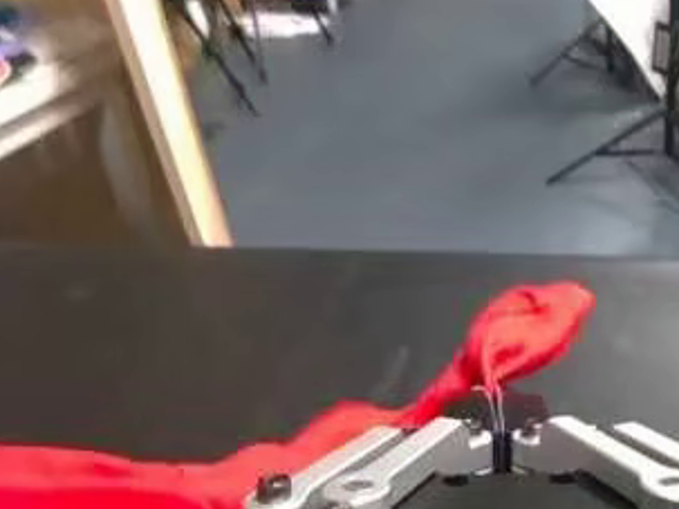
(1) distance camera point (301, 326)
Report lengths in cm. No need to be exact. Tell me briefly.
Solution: About 40 cm.
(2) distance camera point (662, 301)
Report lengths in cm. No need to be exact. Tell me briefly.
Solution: About 35 cm.
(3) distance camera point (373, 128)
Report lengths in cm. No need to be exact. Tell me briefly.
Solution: About 290 cm.
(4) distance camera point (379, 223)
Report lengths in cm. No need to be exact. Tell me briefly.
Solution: About 223 cm.
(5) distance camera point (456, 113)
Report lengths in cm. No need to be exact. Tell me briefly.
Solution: About 289 cm.
